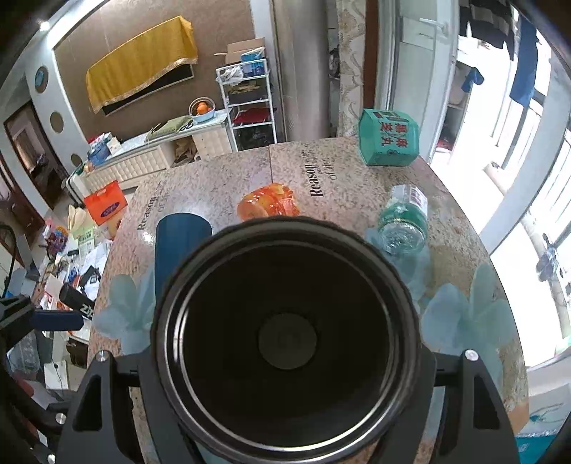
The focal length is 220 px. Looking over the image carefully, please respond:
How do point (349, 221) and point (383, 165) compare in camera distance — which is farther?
point (383, 165)

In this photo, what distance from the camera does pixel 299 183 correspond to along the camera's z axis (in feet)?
1.147

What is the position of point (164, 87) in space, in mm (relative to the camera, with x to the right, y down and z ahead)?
(-1035, -1300, 1267)

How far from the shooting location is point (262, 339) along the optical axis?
10.2cm

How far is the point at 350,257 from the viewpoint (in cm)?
6.5

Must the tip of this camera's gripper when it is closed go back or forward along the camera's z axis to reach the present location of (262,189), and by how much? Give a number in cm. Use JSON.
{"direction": "forward", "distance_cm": 13.2}

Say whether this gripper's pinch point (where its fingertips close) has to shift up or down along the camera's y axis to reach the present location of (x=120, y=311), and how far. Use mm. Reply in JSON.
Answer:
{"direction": "down", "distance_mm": 63}

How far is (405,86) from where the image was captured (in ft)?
3.281

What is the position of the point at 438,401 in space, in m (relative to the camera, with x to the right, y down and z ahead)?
(0.161, 0.170, 0.145)

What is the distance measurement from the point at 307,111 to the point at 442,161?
1244mm

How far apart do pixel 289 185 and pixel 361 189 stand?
4.60 inches

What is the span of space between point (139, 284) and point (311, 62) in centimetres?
144.4

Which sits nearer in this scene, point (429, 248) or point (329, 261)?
point (329, 261)

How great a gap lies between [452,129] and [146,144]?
246.3cm

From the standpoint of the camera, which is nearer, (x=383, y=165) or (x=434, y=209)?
(x=434, y=209)

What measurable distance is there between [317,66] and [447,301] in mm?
1453

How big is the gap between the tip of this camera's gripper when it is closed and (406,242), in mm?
172

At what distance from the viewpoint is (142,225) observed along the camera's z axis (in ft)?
1.099

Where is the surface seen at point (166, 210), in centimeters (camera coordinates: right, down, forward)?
(-21.8, -5.9, 34.9)

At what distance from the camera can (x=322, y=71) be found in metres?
1.082

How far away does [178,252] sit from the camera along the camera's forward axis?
214 millimetres

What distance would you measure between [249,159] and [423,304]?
388 mm

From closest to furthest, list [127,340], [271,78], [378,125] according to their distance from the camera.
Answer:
[127,340] → [378,125] → [271,78]

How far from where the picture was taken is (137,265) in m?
0.285

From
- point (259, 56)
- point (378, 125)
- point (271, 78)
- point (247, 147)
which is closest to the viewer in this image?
point (378, 125)

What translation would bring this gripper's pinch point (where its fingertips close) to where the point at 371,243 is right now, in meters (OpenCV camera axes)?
(0.108, -0.037, 0.143)

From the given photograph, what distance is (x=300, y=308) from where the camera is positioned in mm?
98
